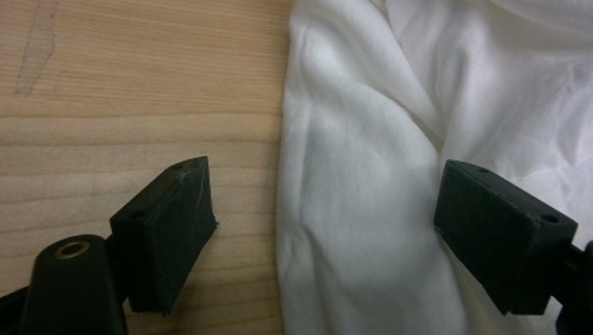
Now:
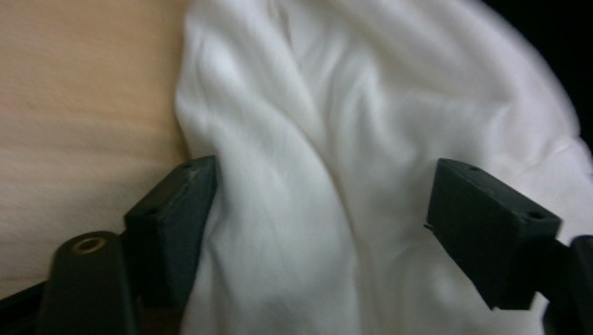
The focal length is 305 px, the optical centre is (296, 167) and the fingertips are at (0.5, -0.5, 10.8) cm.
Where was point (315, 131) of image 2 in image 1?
[420, 107]
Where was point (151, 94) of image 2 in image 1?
[272, 92]
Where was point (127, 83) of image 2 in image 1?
[252, 84]
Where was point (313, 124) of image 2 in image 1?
[418, 100]
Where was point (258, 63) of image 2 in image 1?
[357, 48]
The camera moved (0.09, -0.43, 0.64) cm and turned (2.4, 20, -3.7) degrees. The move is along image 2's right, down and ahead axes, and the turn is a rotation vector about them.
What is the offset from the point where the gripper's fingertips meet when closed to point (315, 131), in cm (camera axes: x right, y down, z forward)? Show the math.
In image 1: (420, 107)
Lens distortion: small
Corrected for the turn = (420, 107) rotated by (-2.4, -20, 3.7) degrees = (310, 128)
Parallax in x = 310 − 315 = -5 px, too small to triangulate
Depth ≈ 11.4 cm
Right of the camera = (x − centre x) × depth ÷ focal length = (315 − 296) × 11.4 ÷ 305 = 0.7 cm
Down from the camera = (y − centre y) × depth ÷ focal length = (131 − 167) × 11.4 ÷ 305 = -1.3 cm
From the fingertips = (right, down, depth) − fingertips = (0.7, -1.3, 11.4) − (0.5, -0.5, 10.8) = (0.2, -0.8, 0.6) cm
Between the fingers? maybe
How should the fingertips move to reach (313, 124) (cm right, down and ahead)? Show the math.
In image 1: (418, 100)
Lens distortion: small
Corrected for the turn = (418, 100) rotated by (-2.4, -20, 3.7) degrees = (308, 122)
Parallax in x = 308 − 313 = -5 px, too small to triangulate
Depth ≈ 11.4 cm
Right of the camera = (x − centre x) × depth ÷ focal length = (313 − 296) × 11.4 ÷ 305 = 0.6 cm
Down from the camera = (y − centre y) × depth ÷ focal length = (124 − 167) × 11.4 ÷ 305 = -1.6 cm
From the fingertips = (right, down, depth) − fingertips = (0.6, -1.6, 11.4) − (0.5, -0.5, 10.8) = (0.1, -1.1, 0.6) cm
Between the fingers? maybe
